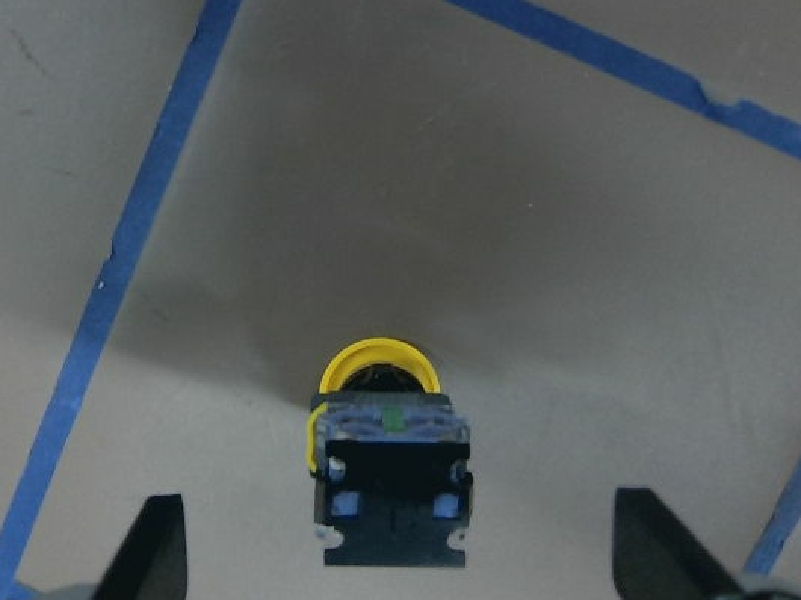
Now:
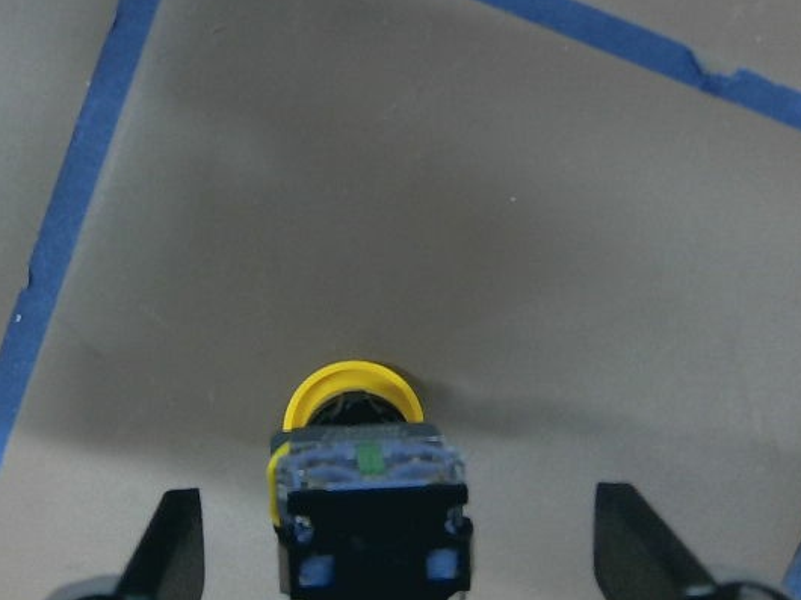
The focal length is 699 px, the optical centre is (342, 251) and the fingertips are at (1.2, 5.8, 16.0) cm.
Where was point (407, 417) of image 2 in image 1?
[425, 388]
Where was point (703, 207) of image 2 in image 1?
[701, 222]
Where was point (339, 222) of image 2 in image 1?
[377, 218]
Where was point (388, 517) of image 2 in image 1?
[404, 467]
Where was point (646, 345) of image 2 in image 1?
[640, 339]
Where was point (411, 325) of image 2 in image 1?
[434, 309]
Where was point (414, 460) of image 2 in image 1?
[429, 422]
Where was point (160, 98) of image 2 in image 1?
[230, 104]
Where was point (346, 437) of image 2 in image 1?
[374, 401]
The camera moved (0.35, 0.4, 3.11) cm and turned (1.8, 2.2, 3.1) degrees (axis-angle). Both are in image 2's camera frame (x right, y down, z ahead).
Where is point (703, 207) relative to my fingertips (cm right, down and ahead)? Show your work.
Match in image 1: (701, 222)
Lens distortion: small
Corrected for the turn = (701, 222) rotated by (-1.8, -2.2, -3.1) degrees = (666, 226)
Disparity in x = 666 - 703 = -37 px
Pixels from centre = 666 - 342 = 324 px
Depth = (focal length * move right - pixels from centre * move ahead) / disparity = (699 * 0.35 - 324 * 3.11) / (-37) = (244.65 - 1007.64) / (-37) = -762.99 / (-37) = 20.6 cm
Right of the camera = (x - centre x) * depth / focal length = (703 - 342) * 20.6 / 699 = 10.6 cm
Down from the camera = (y - centre y) * depth / focal length = (207 - 251) * 20.6 / 699 = -1.3 cm
From the fingertips = (right, down, depth) - fingertips = (10.6, -1.3, 20.6) - (1.2, 5.8, 16.0) = (9.4, -7.1, 4.6) cm
Between the fingers? no
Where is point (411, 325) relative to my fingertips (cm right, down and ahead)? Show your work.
Match in image 1: (434, 309)
Lens distortion: small
Corrected for the turn = (434, 309) rotated by (-1.8, -2.2, -3.1) degrees = (411, 327)
Disparity in y = 327 - 325 = 2 px, too small to triangulate
Estimated depth ~ 20.2 cm
Right of the camera = (x - centre x) * depth / focal length = (411 - 342) * 20.2 / 699 = 2.0 cm
Down from the camera = (y - centre y) * depth / focal length = (325 - 251) * 20.2 / 699 = 2.1 cm
From the fingertips = (right, down, depth) - fingertips = (2.0, 2.1, 20.2) - (1.2, 5.8, 16.0) = (0.8, -3.7, 4.2) cm
Between the fingers? no
